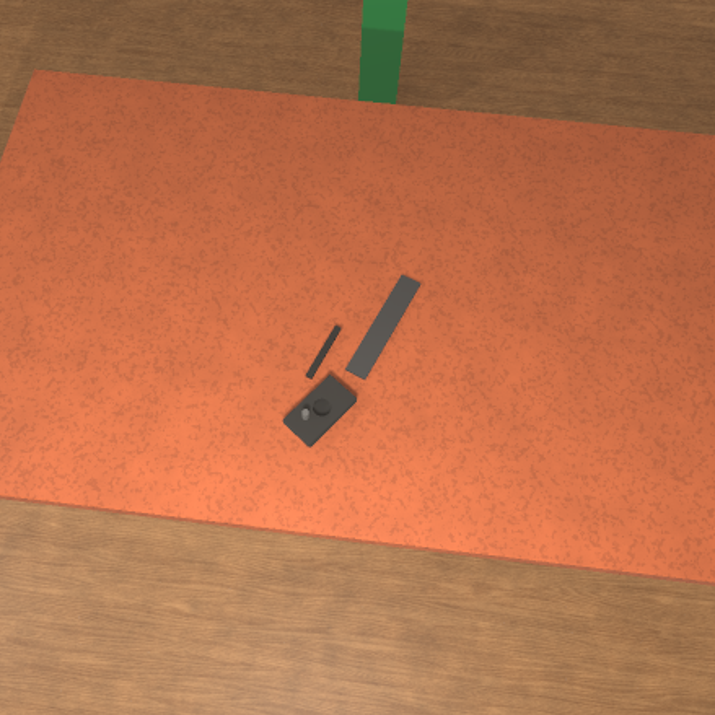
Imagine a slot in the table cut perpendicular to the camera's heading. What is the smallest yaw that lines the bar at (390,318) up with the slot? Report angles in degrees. About 62 deg.
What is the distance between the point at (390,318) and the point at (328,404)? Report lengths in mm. About 163 mm.
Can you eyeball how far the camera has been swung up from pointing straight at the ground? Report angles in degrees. About 24 deg.
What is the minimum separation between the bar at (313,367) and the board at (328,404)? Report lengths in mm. About 17 mm.
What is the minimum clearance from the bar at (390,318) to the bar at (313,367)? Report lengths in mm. About 35 mm.
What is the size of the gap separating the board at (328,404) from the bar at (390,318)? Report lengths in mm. About 24 mm.
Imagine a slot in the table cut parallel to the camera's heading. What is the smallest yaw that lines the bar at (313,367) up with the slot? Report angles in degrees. About 23 deg.
